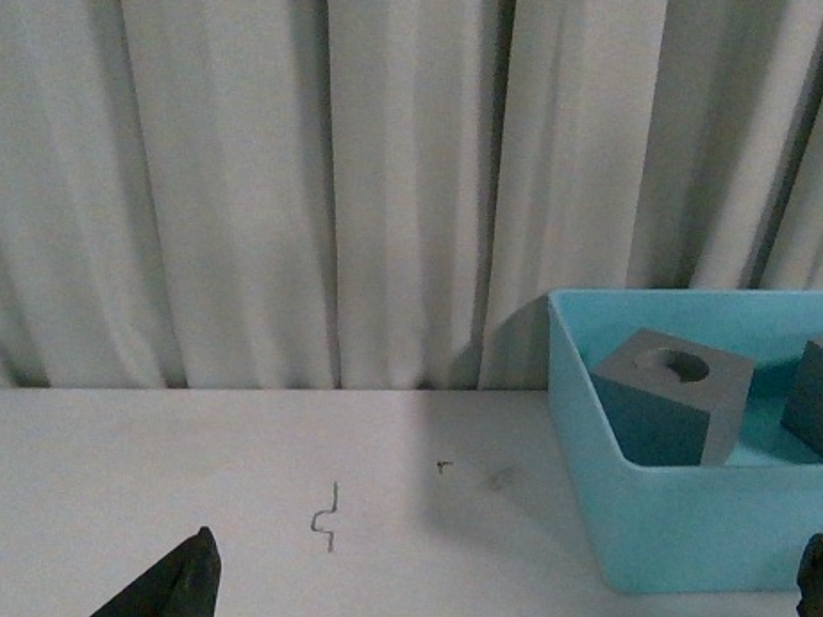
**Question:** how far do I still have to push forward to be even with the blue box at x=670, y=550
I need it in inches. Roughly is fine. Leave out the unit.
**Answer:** 9

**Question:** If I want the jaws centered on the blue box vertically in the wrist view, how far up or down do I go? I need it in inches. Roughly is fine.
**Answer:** down by 8

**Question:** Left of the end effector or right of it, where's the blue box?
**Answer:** right

